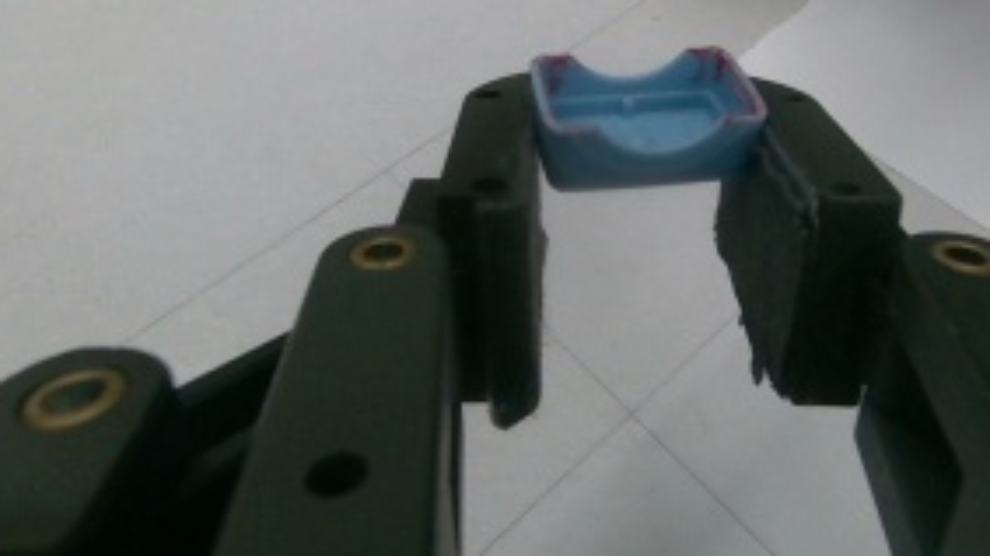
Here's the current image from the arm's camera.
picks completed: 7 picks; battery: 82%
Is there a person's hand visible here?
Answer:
No, there isn't.
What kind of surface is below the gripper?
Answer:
A pale surface with thin dark lines
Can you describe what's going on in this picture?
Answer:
A dark two-fingered gripper is holding a small light blue plastic piece between its fingertips. The piece is open on top, with curved dips in its sides and reddish marks near its corners. Below is a pale surface crossed by thin lines.
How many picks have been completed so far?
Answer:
So far, 7 picks have been completed.
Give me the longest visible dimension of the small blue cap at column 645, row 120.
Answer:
Around 3.1 cm.
